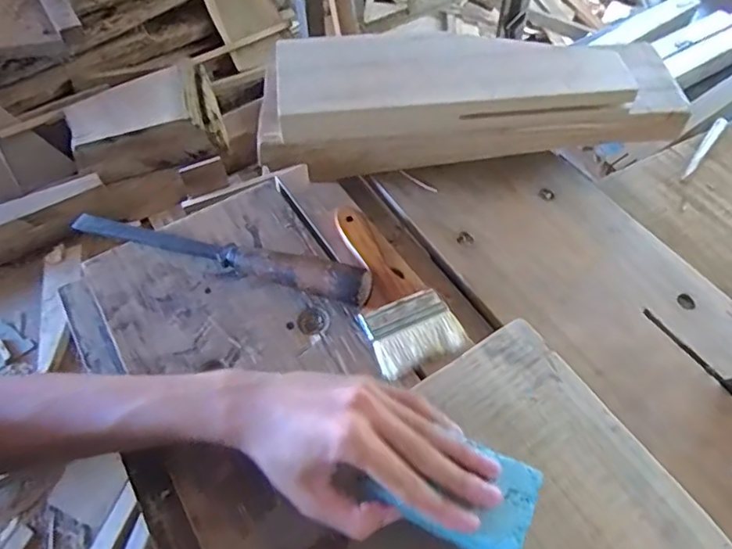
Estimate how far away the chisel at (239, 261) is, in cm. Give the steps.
Opposite edges: (74, 219), (371, 293)
True span across the line of sight ≈ 28.5 cm
Apparent span = √((371 − 74)² + (293 − 219)²) = 306 px
Focal length ≈ 570 px
Depth = focal length × true span / apparent span = 570 × 28.5 / 306 = 53.1 cm
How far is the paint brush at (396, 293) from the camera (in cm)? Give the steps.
Opposite edges: (345, 207), (423, 364)
True span across the line of sight ≈ 16.0 cm
Apparent span = √((423 − 345)² + (364 − 207)²) = 175 px
Depth = focal length × true span / apparent span = 570 × 16.0 / 175 = 52.1 cm
